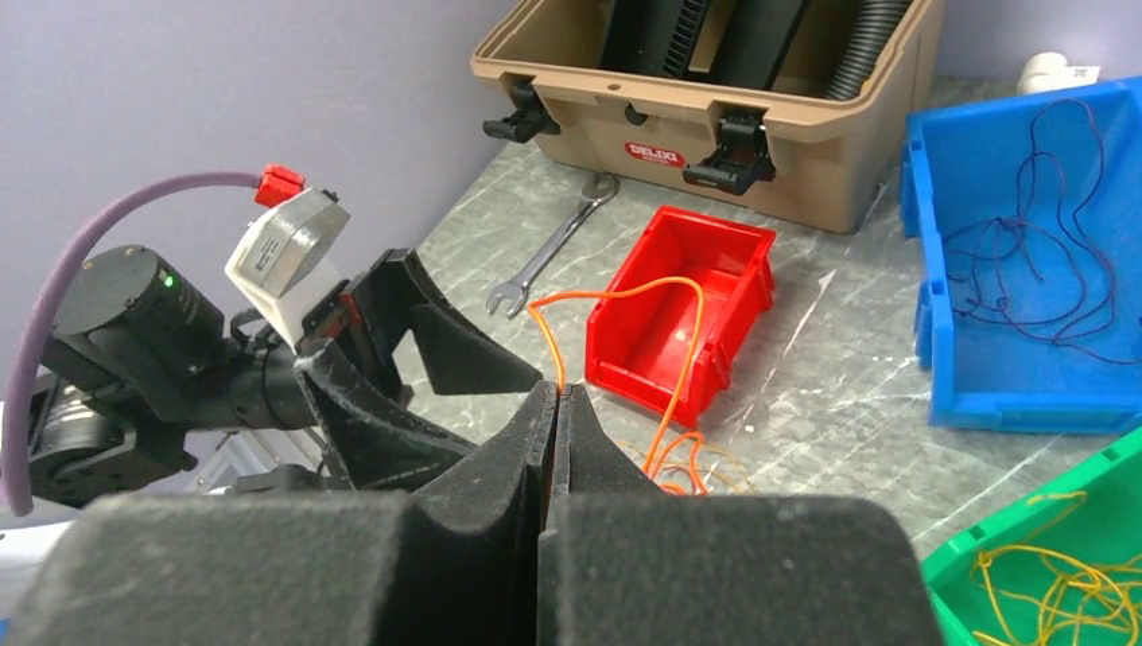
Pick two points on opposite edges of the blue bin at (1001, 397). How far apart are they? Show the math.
Actual size ~ 25.2 cm
Edges: (1020, 97), (1020, 431)
Size in the image = 431 - 97 = 334 px
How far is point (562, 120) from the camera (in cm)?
63.9
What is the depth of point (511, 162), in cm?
82.8
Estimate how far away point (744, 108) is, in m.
0.470
